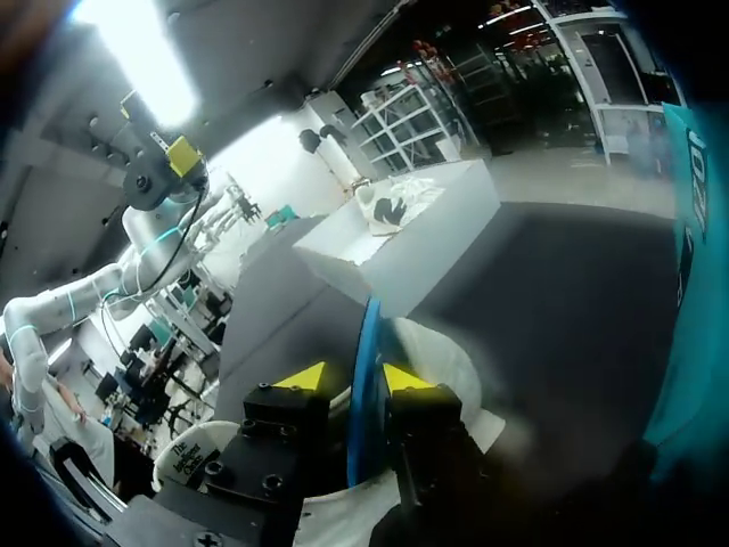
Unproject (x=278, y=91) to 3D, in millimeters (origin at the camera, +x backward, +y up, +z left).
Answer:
(-3648, 3716, 1586)

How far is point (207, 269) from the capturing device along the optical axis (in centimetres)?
364.9

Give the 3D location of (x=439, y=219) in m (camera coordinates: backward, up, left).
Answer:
(-0.298, 0.073, -0.108)

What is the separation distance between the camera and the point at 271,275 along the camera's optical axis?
3.150ft

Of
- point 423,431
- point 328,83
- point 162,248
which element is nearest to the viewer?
point 423,431

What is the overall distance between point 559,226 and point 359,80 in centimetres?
582.1

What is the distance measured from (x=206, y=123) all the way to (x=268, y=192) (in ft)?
6.571

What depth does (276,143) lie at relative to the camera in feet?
13.027

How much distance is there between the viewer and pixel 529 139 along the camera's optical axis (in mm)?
2534

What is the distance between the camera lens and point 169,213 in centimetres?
32.6

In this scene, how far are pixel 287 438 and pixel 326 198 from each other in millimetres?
4828

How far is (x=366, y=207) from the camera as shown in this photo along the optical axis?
0.542 m

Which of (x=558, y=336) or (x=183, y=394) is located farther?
(x=183, y=394)

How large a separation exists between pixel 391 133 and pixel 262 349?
4.037m

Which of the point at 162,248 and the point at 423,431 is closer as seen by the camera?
the point at 423,431

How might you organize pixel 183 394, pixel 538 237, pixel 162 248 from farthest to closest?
pixel 183 394 > pixel 162 248 > pixel 538 237

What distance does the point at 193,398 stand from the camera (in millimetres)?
2187

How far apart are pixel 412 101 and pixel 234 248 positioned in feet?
13.104

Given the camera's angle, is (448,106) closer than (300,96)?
Yes

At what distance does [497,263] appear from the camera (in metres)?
0.275

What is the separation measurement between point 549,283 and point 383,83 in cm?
599.3

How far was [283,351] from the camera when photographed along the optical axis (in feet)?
1.391

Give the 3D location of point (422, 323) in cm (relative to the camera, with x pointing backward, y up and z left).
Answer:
(-28.1, -5.8, -7.9)
